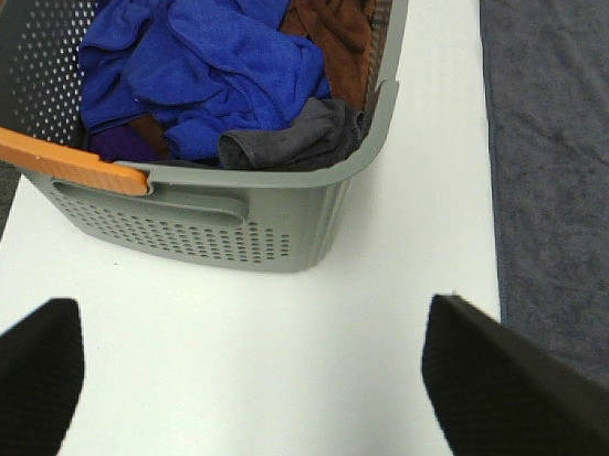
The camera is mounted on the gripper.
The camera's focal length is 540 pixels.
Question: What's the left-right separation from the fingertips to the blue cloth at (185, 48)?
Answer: 2.0 inches to the left

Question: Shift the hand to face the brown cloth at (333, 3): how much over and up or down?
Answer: 3.2 inches to the right, 2.2 inches up

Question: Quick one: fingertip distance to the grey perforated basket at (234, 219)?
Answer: About 8.4 inches

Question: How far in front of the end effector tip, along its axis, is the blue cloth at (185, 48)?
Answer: About 14.5 inches

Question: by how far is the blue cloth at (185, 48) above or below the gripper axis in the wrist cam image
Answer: 0.9 inches up

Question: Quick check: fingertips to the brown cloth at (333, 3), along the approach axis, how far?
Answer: About 17.1 inches

